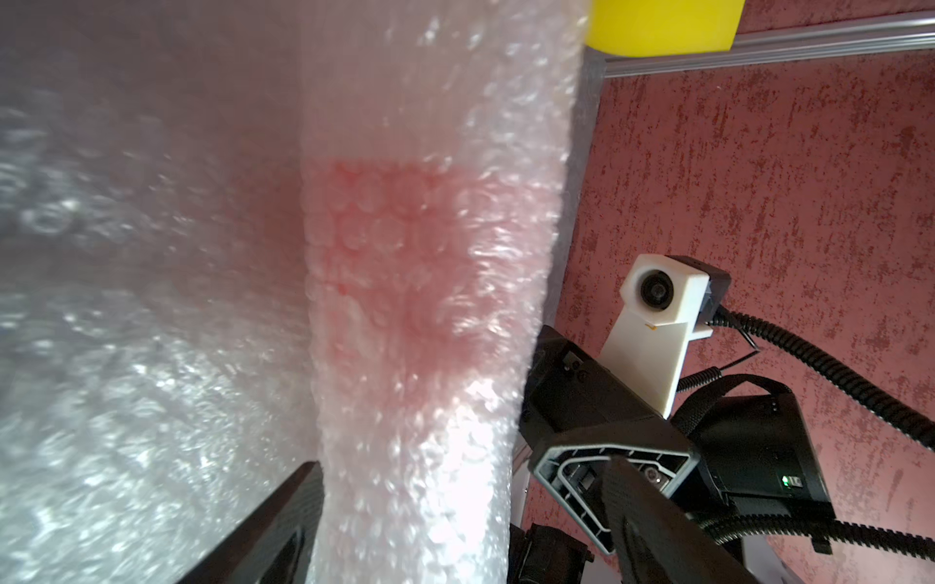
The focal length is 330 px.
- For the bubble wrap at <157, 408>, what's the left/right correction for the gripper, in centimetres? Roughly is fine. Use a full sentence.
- The left-right offset of the bubble wrap at <157, 408> with respect to the end effector is 11 cm left.
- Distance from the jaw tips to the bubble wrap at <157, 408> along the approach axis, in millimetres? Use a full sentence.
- Projected onto the approach axis, the distance from the fingertips to the bubble wrap at <157, 408> comes to 22 mm.
